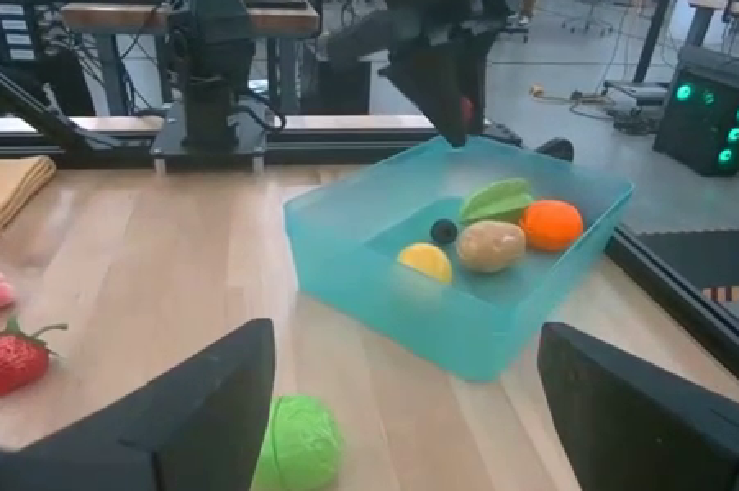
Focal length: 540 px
If the arms must not cross, with one working from the image's left and the other from its right, which object goes to the right arm, the green ball or the dark berry?
Answer:
the dark berry
Judging sizes from this photo as if everything were the same distance away, would you underestimate or overestimate the size of the green ball relative to the dark berry?
Answer:
overestimate
If this image loads line by line from the top down, which of the dark berry or the green ball appears on screen first?
Answer:
the dark berry
Suppose a lens blur is added that grows stronger with distance from the camera. Which of the dark berry or the green ball would be more blurred?
Answer:
the dark berry
Which way in the image would the dark berry need to slide to cover the green ball, left or right?
Answer:
left
